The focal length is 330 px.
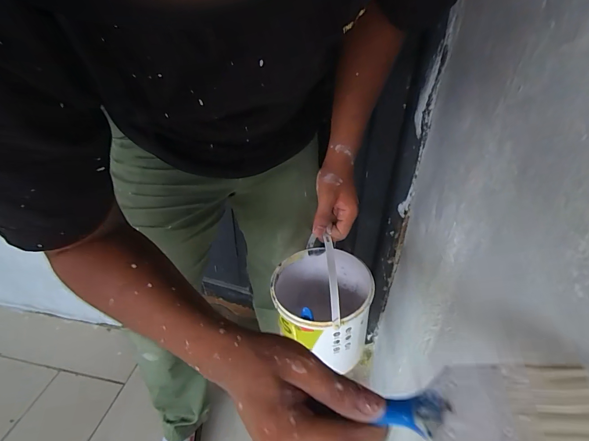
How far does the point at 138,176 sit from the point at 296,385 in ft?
1.359

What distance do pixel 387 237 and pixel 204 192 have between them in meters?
0.453

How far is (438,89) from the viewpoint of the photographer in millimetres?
588

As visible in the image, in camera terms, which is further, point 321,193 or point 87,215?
point 321,193

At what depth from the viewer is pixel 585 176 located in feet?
0.690

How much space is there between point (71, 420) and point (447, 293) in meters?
1.087

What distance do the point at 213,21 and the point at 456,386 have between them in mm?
286

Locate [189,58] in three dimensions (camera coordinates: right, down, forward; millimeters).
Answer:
(-78, -120, 242)

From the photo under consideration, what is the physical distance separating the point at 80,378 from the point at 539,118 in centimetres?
126.4

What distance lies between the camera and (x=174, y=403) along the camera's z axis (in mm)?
759

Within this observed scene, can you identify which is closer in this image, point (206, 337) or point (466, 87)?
point (206, 337)

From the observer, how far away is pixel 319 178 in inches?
18.73

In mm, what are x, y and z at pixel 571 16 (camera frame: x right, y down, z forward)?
(211, -156, 248)

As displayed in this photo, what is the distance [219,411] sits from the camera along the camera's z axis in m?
0.947

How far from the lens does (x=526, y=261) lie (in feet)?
0.847

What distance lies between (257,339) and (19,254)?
147.9cm

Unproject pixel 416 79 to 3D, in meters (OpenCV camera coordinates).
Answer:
(0.229, -0.267, 0.615)

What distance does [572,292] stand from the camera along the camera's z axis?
207mm

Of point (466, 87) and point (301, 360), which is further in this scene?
point (466, 87)

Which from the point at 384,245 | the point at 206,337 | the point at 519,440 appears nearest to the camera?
the point at 519,440

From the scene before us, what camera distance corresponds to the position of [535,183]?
26.5 centimetres

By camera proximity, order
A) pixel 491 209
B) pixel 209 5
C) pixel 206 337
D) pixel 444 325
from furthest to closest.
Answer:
pixel 444 325 > pixel 491 209 > pixel 206 337 > pixel 209 5

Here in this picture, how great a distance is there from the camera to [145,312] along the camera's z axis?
0.963ft
